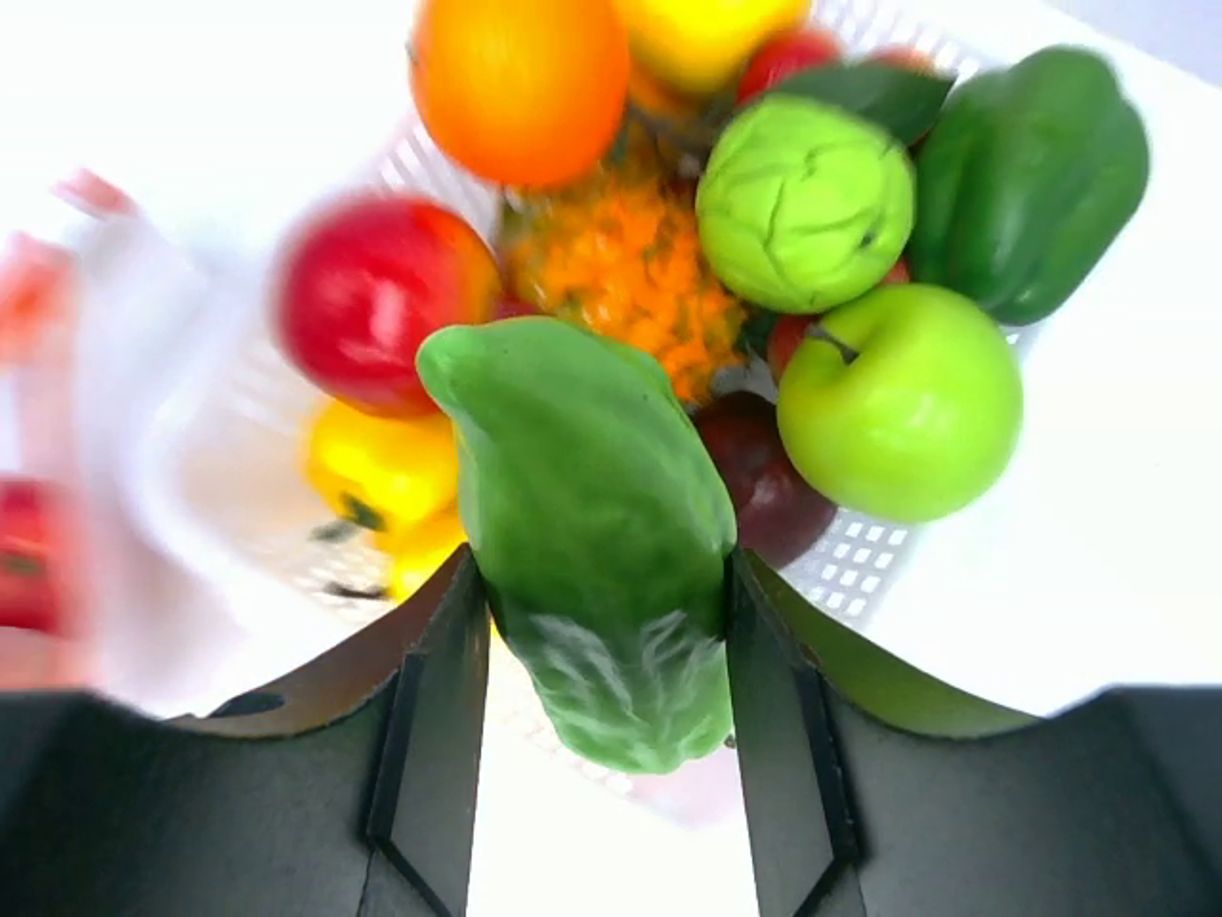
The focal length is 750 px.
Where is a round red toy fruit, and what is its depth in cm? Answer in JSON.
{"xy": [388, 272], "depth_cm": 22.8}
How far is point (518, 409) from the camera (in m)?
0.109
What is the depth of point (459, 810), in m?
0.106
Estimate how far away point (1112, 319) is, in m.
0.399
